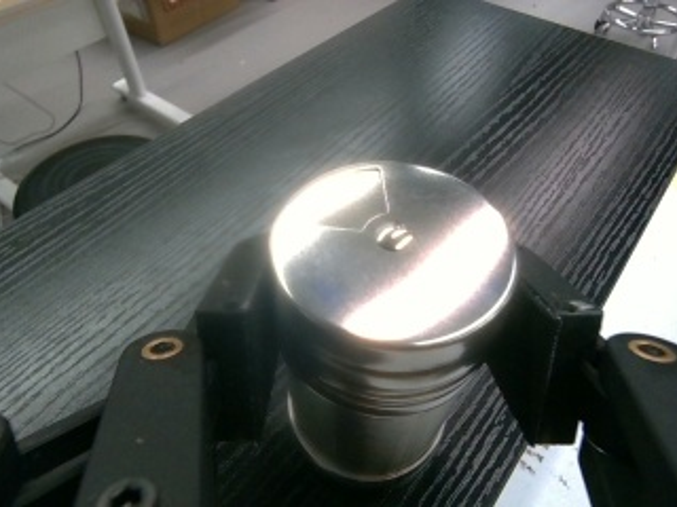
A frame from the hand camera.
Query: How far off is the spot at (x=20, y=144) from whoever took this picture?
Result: around 1619 millimeters
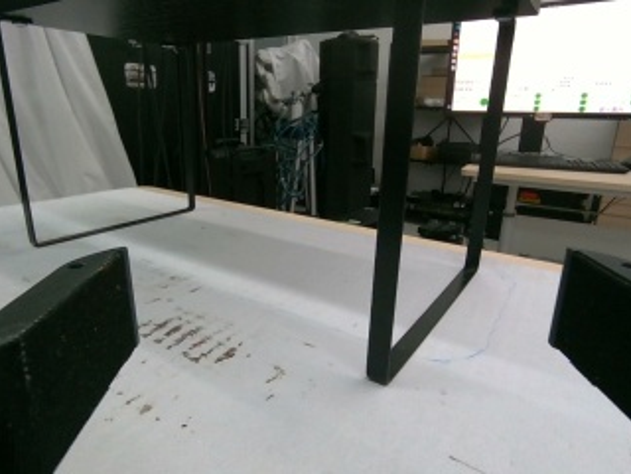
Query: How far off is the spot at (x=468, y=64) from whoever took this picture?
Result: around 1536 millimeters
